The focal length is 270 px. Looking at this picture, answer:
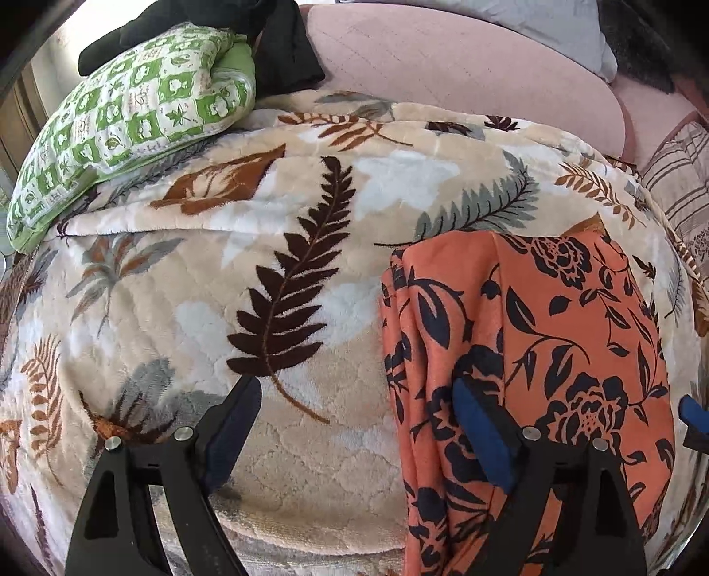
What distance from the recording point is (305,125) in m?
0.282

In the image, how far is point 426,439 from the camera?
10.2 cm

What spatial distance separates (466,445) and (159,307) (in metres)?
0.221

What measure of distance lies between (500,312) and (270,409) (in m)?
0.137

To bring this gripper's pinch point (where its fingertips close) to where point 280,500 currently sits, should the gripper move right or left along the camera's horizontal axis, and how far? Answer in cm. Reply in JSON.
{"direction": "left", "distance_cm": 4.0}

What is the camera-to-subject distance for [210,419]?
0.255 ft

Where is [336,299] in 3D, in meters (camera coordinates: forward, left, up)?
(0.179, 0.011, 0.003)

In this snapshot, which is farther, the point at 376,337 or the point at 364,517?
the point at 376,337

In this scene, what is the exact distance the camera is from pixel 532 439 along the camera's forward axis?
64mm

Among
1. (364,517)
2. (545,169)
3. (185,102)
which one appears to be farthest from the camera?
(545,169)

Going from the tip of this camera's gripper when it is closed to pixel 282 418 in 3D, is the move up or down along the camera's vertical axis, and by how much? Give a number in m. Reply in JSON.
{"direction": "down", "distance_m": 0.030}

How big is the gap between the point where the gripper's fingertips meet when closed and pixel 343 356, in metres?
0.031

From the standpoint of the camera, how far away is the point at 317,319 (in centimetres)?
17.2

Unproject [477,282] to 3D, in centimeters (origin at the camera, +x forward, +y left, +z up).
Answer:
(12.6, -6.2, 1.1)

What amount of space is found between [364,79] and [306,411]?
15.81 inches

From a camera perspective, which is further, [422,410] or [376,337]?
[376,337]

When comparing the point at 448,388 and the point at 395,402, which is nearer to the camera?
the point at 448,388

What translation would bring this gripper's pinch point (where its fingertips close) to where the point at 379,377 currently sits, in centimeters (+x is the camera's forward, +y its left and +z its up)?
(2.4, -1.6, -0.8)

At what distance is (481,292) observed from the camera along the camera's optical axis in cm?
12.5

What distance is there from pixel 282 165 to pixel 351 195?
0.265 feet

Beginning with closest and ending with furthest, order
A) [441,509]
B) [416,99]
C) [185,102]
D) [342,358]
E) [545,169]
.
[441,509], [342,358], [185,102], [545,169], [416,99]

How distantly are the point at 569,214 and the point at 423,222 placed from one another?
0.646 ft

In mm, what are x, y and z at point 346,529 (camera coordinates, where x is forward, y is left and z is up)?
(107, 3, -119)

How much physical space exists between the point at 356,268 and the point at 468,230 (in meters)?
0.104

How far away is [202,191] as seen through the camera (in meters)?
0.223

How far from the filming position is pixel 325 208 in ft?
0.707

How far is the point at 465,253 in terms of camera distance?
13.3 centimetres
